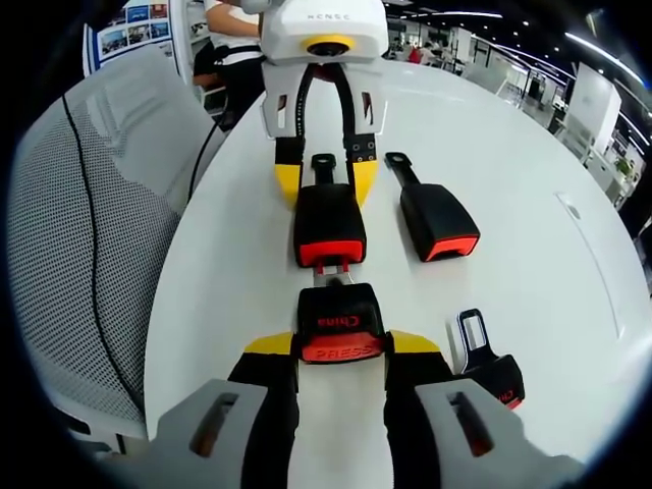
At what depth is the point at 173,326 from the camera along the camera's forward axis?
0.436 ft

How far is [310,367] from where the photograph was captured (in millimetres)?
122

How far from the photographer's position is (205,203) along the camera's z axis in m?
0.22

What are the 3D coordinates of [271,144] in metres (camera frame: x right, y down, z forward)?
(-0.089, -0.149, 0.290)

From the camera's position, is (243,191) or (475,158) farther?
(475,158)

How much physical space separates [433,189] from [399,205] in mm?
39

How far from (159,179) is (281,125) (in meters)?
0.23

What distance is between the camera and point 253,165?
25.8 cm

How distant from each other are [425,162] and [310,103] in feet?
1.00

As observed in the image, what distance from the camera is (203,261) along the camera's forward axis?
0.17 m

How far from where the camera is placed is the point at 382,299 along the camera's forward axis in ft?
0.49

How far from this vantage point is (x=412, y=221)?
0.17 meters

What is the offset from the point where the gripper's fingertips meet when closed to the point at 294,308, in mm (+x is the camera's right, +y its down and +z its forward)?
(-30, -16, 22)

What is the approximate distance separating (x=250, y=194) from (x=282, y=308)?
0.454 ft

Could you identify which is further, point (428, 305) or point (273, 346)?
point (428, 305)

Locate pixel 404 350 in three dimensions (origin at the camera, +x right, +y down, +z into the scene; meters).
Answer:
(0.033, 0.049, 0.086)

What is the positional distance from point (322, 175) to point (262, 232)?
0.288ft

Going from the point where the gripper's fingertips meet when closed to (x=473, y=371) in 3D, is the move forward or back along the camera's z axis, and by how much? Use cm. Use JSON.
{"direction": "back", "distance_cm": 3.1}

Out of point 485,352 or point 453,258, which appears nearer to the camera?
point 485,352

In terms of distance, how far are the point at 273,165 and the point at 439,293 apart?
234 mm

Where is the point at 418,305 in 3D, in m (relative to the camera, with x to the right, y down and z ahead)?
(0.064, 0.045, 0.146)

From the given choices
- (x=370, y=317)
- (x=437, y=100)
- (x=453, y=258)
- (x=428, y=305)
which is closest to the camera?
(x=370, y=317)

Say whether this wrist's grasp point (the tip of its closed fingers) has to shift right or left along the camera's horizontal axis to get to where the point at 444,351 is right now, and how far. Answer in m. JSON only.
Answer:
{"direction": "right", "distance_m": 0.075}

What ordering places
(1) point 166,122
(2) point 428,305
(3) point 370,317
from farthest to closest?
(1) point 166,122
(2) point 428,305
(3) point 370,317

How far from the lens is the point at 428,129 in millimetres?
314

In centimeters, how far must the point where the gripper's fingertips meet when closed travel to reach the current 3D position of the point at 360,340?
2.4

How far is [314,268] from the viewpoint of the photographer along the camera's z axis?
0.16 metres
